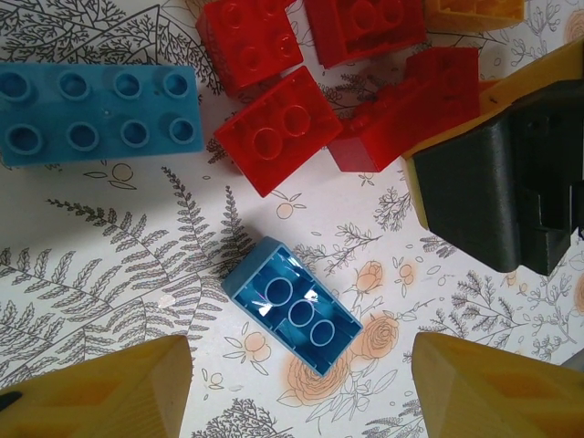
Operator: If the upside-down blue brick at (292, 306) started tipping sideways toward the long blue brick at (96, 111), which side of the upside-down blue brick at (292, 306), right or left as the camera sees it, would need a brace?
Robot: left
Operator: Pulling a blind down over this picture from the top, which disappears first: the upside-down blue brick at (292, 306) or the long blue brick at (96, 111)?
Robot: the long blue brick
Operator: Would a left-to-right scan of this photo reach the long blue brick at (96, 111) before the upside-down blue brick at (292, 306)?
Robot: yes
